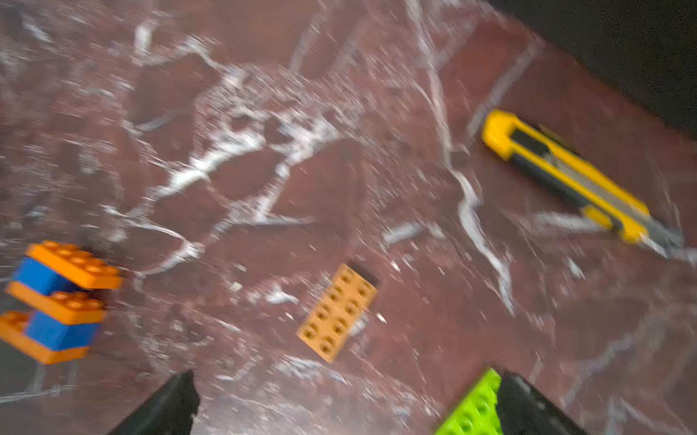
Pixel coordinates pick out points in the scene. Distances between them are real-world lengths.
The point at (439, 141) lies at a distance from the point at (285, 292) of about 18.1 cm.
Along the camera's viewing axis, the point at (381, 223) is 26.7 cm out.
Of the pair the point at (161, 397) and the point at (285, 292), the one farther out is the point at (285, 292).
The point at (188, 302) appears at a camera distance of 26.8 cm.
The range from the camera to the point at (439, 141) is 27.8 cm.
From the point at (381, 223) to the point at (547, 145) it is 14.3 cm.
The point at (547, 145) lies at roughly 25.0 cm from the camera.
